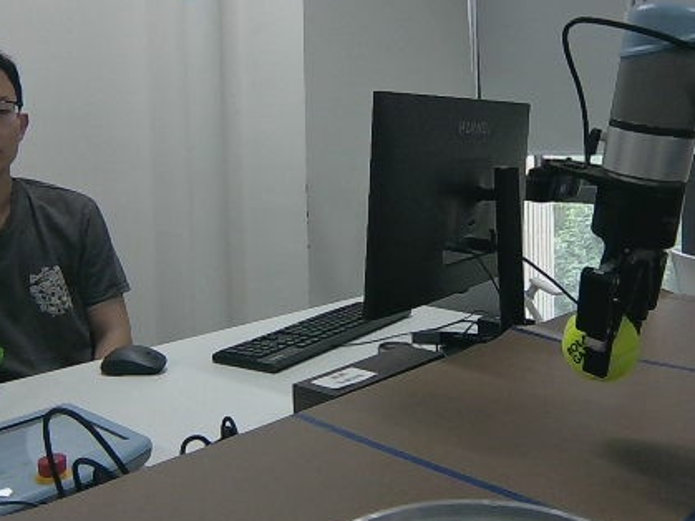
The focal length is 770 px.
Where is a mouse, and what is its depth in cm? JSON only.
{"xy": [130, 360], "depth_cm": 125.8}
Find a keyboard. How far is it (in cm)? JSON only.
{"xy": [281, 349], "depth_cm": 133.3}
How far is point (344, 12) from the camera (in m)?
2.538
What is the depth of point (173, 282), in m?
2.677
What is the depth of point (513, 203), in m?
1.203
